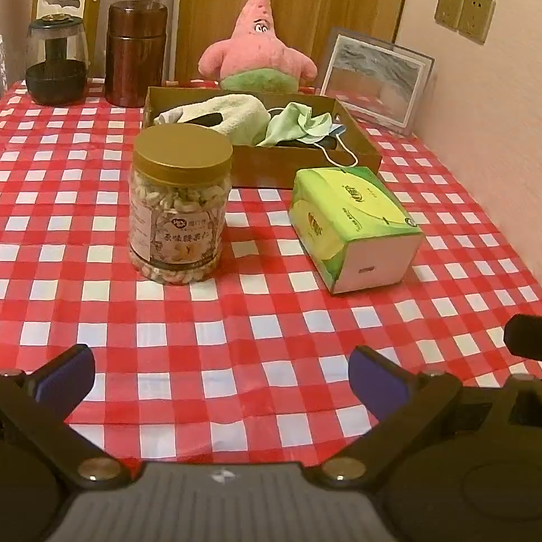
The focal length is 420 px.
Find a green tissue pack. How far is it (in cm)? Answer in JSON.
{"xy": [351, 227], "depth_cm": 38.4}
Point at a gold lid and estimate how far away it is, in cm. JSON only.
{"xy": [184, 152], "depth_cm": 36.4}
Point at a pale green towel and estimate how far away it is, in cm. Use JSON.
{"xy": [239, 114], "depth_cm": 55.2}
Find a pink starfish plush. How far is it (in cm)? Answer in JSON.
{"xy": [258, 46], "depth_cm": 70.8}
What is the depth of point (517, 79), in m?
0.495
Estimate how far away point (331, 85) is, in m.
0.792
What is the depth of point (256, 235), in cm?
49.2
